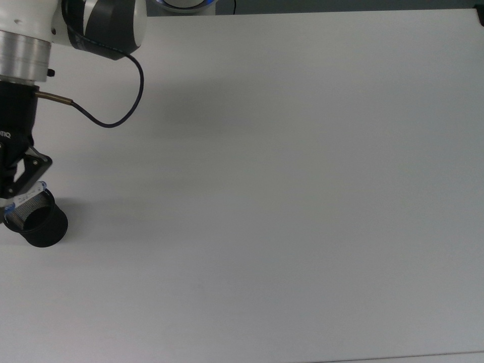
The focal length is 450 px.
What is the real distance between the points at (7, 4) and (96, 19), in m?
0.106
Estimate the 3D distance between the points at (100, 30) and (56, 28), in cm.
5.9
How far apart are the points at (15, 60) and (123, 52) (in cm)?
14.8
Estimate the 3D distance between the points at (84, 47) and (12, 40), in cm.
12.3
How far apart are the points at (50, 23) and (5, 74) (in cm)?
7.9
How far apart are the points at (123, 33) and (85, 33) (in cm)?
4.8
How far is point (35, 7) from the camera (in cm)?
48.8
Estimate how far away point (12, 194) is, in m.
0.529
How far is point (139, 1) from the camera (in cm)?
57.3
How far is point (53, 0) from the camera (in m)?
0.506
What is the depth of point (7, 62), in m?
0.483
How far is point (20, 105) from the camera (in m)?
0.507
